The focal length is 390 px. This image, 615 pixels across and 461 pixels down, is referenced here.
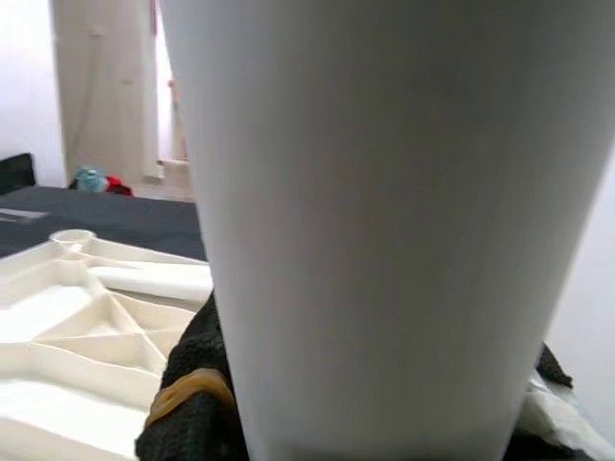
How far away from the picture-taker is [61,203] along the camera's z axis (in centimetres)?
80.6

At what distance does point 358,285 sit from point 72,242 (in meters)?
0.574

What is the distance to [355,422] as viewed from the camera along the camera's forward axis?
61 mm

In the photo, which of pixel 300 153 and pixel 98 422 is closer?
pixel 300 153

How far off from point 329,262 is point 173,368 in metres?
0.037

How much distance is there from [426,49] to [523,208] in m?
0.022

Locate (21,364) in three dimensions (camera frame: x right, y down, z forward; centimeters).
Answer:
(-23.7, 11.6, 32.3)

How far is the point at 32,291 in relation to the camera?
435mm

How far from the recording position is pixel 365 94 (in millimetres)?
41

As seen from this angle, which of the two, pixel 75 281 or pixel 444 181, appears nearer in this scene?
pixel 444 181

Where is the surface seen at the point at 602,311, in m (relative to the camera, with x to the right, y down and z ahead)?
(0.218, 0.063, 0.284)

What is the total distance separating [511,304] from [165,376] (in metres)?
0.056

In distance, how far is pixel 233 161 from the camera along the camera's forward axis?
50 mm

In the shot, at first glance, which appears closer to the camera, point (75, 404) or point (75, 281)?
point (75, 404)

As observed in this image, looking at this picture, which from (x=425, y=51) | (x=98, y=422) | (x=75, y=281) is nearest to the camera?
(x=425, y=51)

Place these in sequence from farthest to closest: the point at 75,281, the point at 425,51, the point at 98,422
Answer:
the point at 75,281 → the point at 98,422 → the point at 425,51

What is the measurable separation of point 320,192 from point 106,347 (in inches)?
14.83

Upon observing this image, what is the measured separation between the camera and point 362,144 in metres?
0.043

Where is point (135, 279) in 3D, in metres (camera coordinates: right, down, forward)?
(-0.204, 0.064, 0.462)

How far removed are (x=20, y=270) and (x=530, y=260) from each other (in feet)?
1.797

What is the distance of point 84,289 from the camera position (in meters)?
0.452

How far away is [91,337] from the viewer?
0.359 meters

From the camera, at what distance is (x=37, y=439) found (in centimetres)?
25.4
